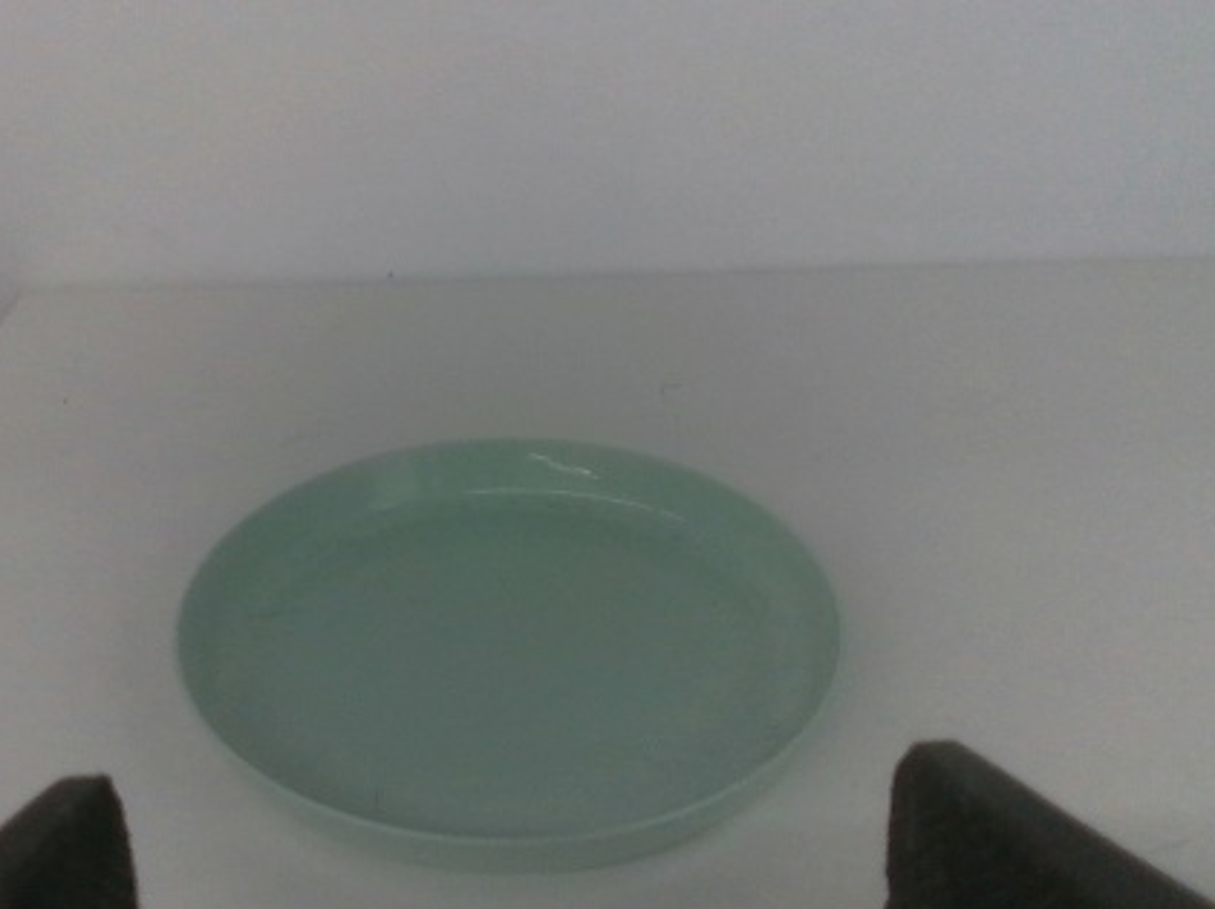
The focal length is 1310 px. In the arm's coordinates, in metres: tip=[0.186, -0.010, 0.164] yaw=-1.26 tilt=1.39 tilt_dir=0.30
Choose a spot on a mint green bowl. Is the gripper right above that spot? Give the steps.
Mint green bowl: at (509, 636)
Going straight down, the gripper lands: below the image
Offset right in the image ~ 0.010 m
Offset up in the image ~ 0.228 m
Image right, in the arm's axes = (cos(yaw), sin(yaw)) = (cos(-1.26), sin(-1.26)) = (0.306, -0.952)
Image up, in the arm's axes = (-sin(yaw), cos(yaw)) = (0.952, 0.306)
Move = offset right * image right + offset up * image up = 0.010 * (0.306, -0.952) + 0.228 * (0.952, 0.306) = (0.220, 0.060) m
Goal = tip + move = (0.186, -0.010) + (0.220, 0.060) = (0.406, 0.050) m
Length of the move = sqrt(0.220**2 + 0.060**2) = 0.228 m
Lined up (within 0.02 m)? 0.228 >= 0.02, so no
